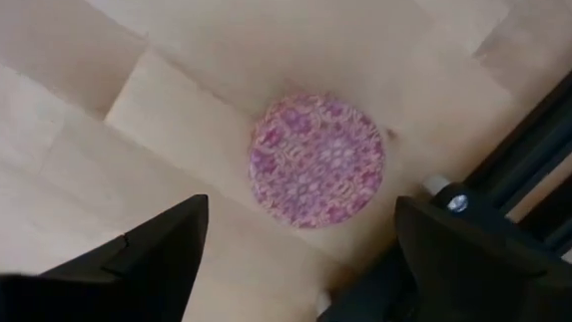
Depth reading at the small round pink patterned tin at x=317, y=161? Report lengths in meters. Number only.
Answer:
0.141
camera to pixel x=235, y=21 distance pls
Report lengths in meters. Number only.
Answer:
0.149
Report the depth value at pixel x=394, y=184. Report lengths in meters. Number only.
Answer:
0.191
